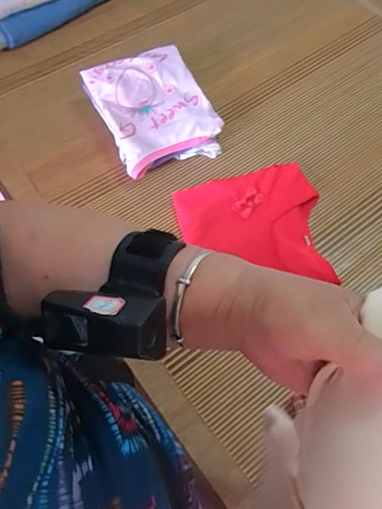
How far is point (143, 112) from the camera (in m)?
0.78
